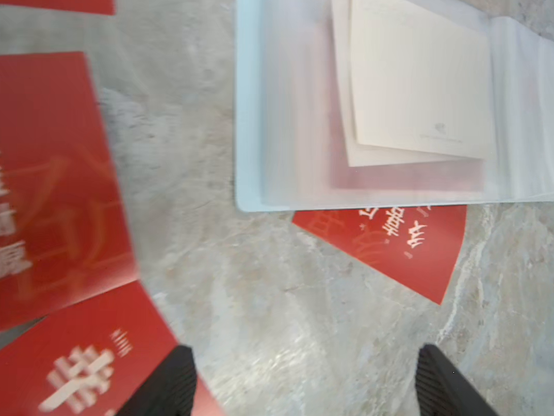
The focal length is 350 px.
In the photo, does the cream card seen at x=422, y=90 appear to the left of the hand? True or false? false
Up or down relative to the camera picture to get the arm pointing at the cream card seen at x=422, y=90? up
How far is the cream card seen at x=422, y=90 from where the picture was taken? 9.0 inches
